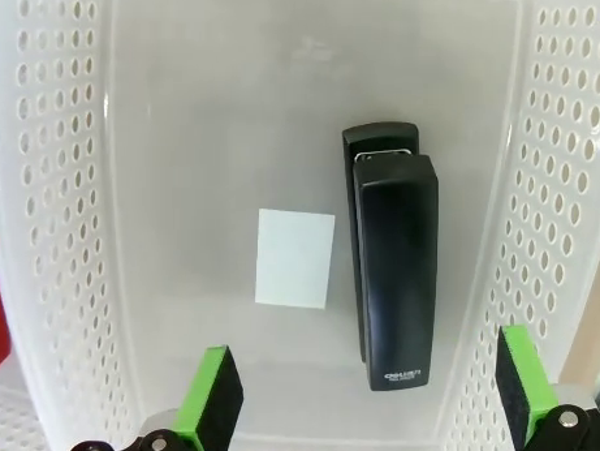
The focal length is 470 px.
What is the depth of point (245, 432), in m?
0.27
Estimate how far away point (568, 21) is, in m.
0.15
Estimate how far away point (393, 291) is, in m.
0.18
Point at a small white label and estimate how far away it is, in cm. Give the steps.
Location: (294, 240)
Opposite edges: (256, 255), (329, 262)
Apparent span = √((329 - 256)² + (262 - 255)²) = 73 px
Real span ≈ 3.5 cm
Distance = focal length × real span / apparent span = 470 × 3.5 / 73 = 22.5 cm
